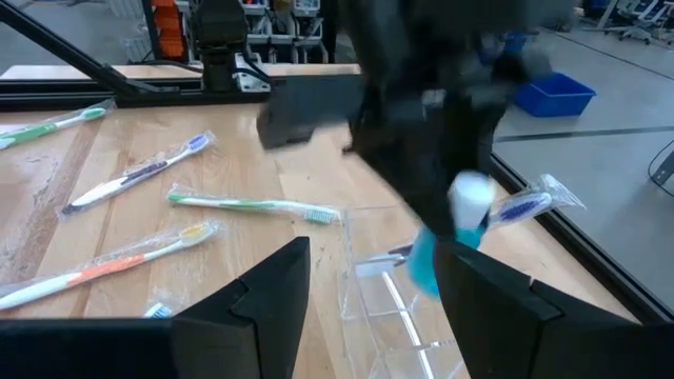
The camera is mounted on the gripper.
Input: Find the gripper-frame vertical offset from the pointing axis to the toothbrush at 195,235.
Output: Move the gripper 10.3 cm down.
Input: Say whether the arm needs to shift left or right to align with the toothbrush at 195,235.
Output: Looks like left.
